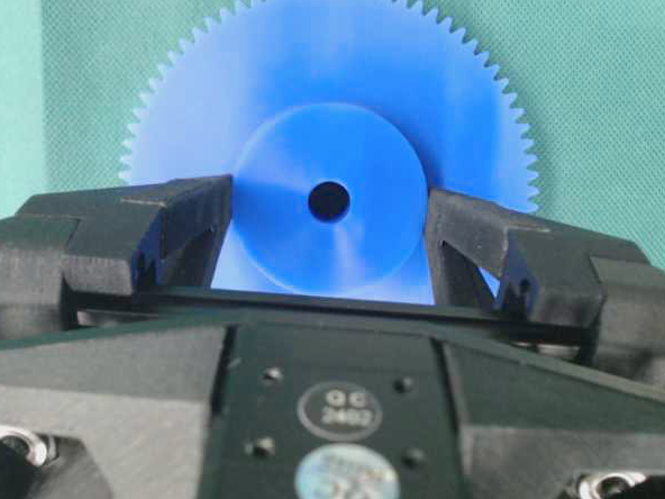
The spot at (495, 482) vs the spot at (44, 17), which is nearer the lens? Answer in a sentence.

For the spot at (495, 482) versus the spot at (44, 17), closer to the camera is the spot at (495, 482).

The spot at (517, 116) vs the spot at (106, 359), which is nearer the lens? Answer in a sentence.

For the spot at (517, 116) versus the spot at (106, 359), closer to the camera is the spot at (106, 359).

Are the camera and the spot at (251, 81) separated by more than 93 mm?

Yes.

